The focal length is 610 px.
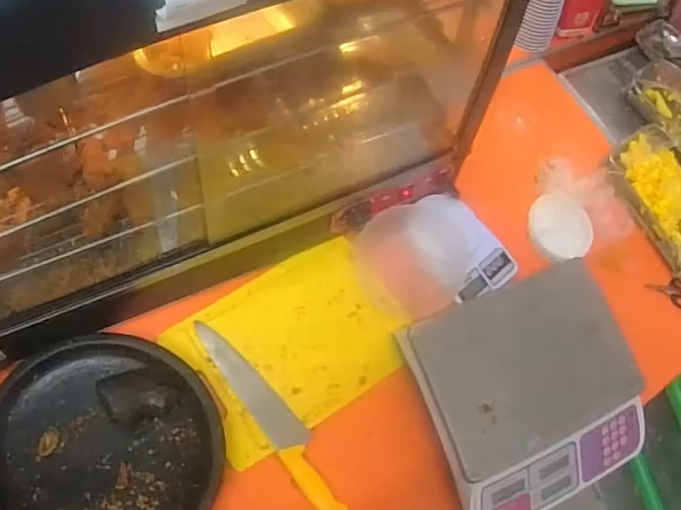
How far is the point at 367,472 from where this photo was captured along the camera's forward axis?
2.732 feet

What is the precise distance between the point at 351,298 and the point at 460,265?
190 mm

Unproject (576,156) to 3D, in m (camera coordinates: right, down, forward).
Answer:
(0.471, -0.179, 1.107)

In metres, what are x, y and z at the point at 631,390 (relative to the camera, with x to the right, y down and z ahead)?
(0.456, 0.195, 0.827)

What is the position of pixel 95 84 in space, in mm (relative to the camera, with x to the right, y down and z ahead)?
(-278, -202, 644)

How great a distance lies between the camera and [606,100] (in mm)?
1219

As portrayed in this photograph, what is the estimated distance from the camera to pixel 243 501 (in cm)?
77.3

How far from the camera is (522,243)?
1.034 m

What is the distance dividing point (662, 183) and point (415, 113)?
56.9 cm

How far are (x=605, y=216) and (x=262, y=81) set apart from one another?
2.282 feet

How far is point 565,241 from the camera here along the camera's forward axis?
40.28 inches

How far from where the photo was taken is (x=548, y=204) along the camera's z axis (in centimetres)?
105.5

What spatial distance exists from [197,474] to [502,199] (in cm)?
68.8

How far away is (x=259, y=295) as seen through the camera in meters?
0.927

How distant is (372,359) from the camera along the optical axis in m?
0.920

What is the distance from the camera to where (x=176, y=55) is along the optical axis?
625 millimetres
